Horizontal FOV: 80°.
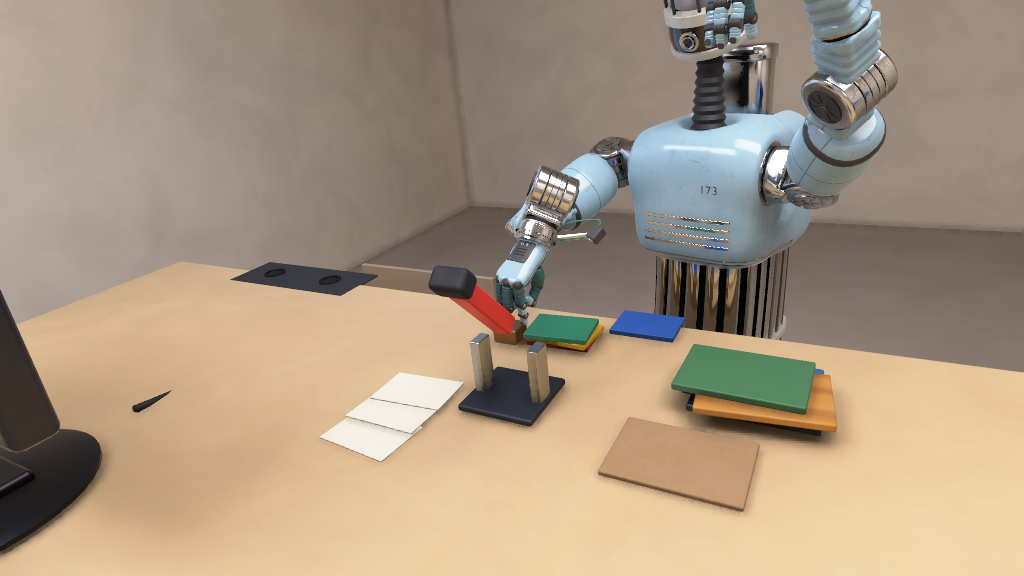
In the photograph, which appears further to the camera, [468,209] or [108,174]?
[468,209]

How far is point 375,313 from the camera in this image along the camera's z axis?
1.349 m

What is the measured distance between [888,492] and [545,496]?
404 mm

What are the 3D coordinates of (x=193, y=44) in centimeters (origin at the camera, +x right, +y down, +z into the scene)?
(-143.3, -109.6, 276.1)

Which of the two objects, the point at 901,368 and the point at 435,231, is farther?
the point at 435,231

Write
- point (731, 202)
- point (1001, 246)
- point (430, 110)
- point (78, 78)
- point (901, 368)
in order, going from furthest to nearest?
point (430, 110) → point (1001, 246) → point (78, 78) → point (731, 202) → point (901, 368)

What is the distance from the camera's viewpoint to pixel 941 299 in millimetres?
2682

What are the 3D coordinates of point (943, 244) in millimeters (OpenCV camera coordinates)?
(2290, -231, 3257)

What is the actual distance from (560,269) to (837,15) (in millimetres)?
2703

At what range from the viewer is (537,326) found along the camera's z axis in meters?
1.146

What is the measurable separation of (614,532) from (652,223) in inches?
29.48

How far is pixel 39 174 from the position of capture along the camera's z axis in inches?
90.11

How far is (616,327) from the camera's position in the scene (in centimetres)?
115.5

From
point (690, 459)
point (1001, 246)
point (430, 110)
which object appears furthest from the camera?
point (430, 110)

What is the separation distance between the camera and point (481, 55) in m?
4.396

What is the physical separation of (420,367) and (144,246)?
2.137 metres

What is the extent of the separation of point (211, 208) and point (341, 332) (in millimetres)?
2025

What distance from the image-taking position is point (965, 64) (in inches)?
124.05

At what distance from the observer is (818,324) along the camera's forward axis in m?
2.580

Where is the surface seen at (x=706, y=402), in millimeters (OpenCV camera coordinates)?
(273, 161, 861)

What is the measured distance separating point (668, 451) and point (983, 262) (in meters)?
3.046

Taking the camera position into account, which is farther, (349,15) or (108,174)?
(349,15)

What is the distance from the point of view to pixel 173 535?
2.520 feet
